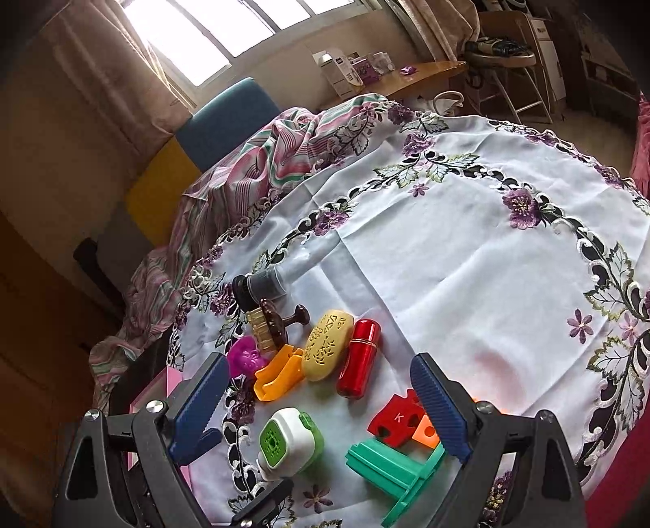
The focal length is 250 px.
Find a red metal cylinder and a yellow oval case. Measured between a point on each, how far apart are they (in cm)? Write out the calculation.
Red metal cylinder: at (362, 349), depth: about 20.8 cm
Yellow oval case: at (328, 340), depth: about 23.1 cm
Gap across the image: about 2.9 cm
Depth gap = 23.1 - 20.8 = 2.3 cm
Total distance = sqrt(gap across the image^2 + depth gap^2) = sqrt(2.9^2 + 2.3^2) = 3.7 cm
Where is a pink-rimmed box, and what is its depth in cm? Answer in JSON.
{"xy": [161, 380], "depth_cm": 35.9}
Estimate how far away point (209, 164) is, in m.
0.799
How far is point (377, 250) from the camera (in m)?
0.292
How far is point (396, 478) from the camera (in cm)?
11.7
